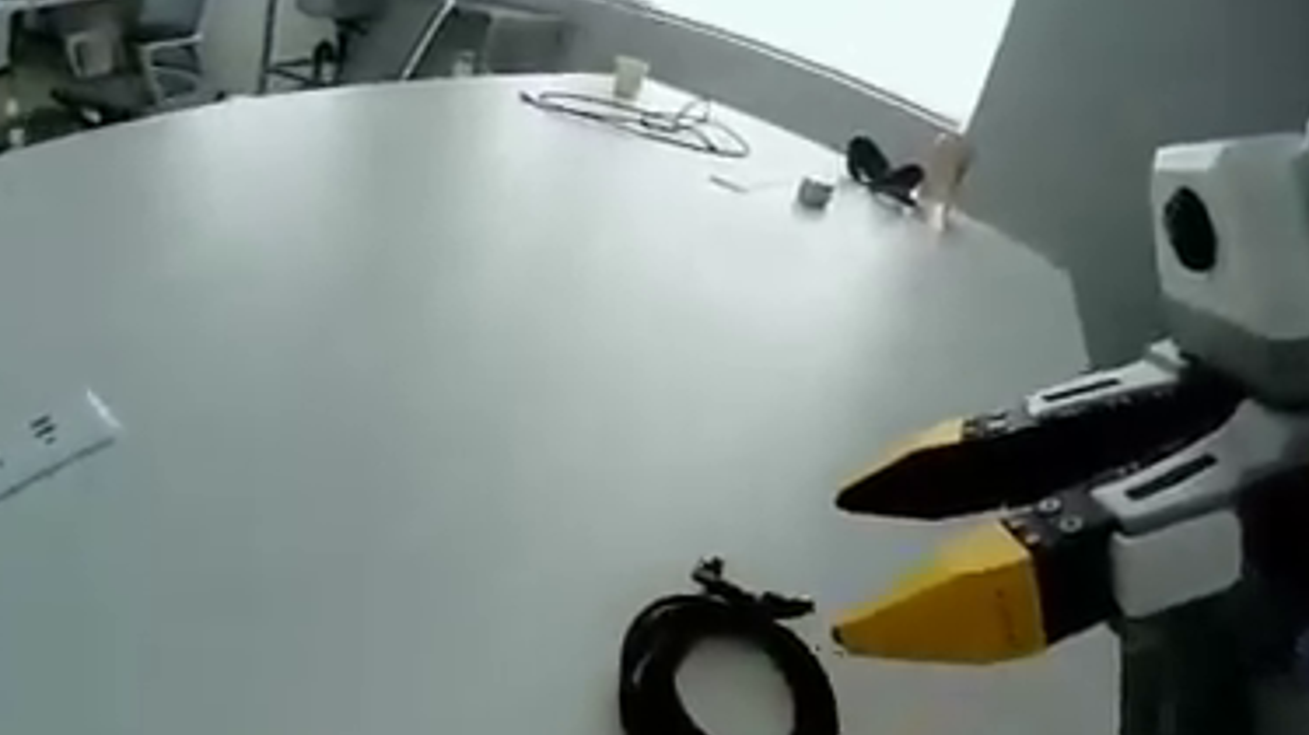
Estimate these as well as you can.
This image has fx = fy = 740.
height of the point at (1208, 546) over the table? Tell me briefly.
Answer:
It's 20.6 cm up.
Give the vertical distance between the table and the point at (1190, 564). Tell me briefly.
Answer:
It's 20.1 cm up.
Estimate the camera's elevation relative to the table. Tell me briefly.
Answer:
The camera is at 26.5 cm.
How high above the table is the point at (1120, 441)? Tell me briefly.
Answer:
It's 19.8 cm up.
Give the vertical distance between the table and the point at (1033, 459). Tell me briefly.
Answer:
It's 17.9 cm up.
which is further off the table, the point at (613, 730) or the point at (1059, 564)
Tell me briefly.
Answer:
It's the point at (1059, 564).
